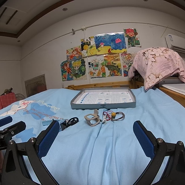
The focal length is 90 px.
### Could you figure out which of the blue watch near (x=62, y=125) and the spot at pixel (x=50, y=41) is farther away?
The spot at pixel (x=50, y=41)

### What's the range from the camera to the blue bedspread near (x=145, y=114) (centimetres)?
Around 27 cm

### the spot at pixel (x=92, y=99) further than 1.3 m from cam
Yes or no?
No

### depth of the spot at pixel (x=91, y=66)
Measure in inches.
Around 55 in

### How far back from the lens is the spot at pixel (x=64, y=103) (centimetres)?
Around 54 cm

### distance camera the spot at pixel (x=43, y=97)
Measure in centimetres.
Around 58 cm

